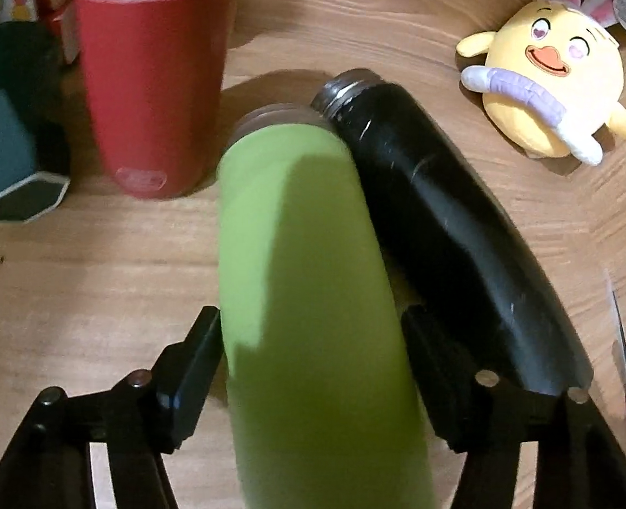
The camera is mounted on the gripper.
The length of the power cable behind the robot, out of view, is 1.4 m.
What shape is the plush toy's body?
Its body is round, like a ball.
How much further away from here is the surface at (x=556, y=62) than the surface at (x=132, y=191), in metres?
~0.060 m.
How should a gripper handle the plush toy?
Grip it gently around its body so the soft material isn't squashed or torn.
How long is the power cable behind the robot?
1.4 m
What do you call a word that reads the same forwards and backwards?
It is called a palindrome.
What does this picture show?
A black two-fingered gripper is positioned around a green bottle-like object on a wood-grain surface, with a black bottle-like object, a red container, a dark green object and a yellow plush toy nearby.
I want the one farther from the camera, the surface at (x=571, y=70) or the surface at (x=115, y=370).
The surface at (x=571, y=70).
